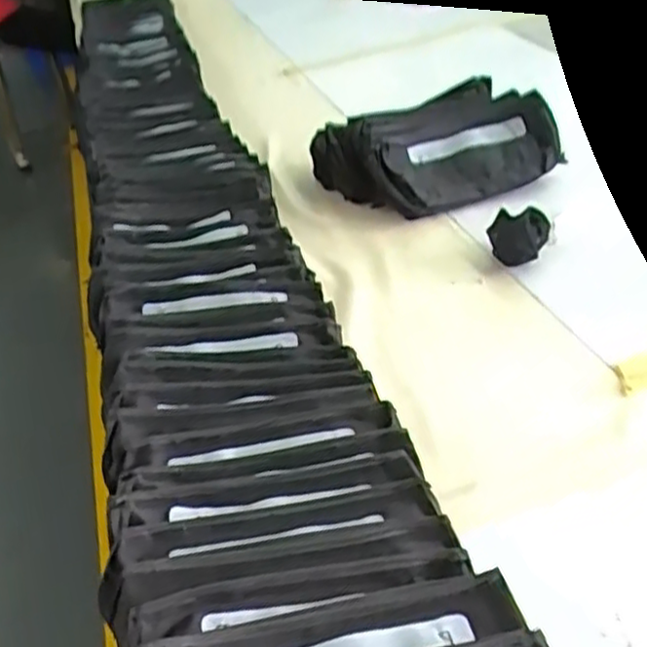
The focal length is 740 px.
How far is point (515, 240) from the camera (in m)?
0.828
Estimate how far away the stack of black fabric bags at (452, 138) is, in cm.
101.6
